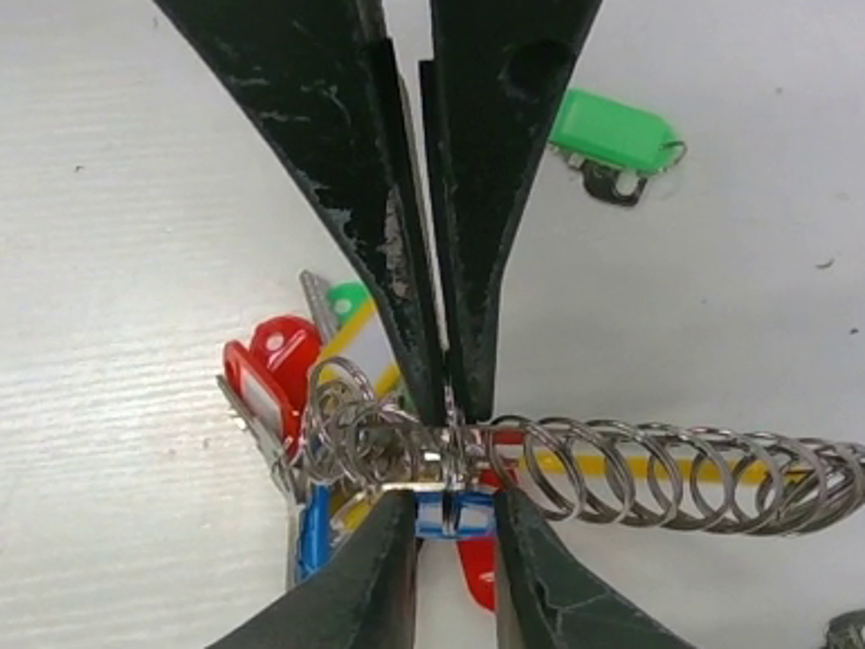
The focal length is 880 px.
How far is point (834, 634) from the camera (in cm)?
25.3
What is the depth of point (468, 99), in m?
0.10
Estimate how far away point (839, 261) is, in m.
0.28
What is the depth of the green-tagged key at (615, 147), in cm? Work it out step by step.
True size ≈ 3.2 cm
Endpoints: (599, 198), (629, 107)
Size in pixels = √((629 − 599)² + (198 − 107)²) = 96 px
Distance from the camera = focal length × true size ÷ size in pixels = 880 × 3.2 ÷ 96 = 29.3 cm
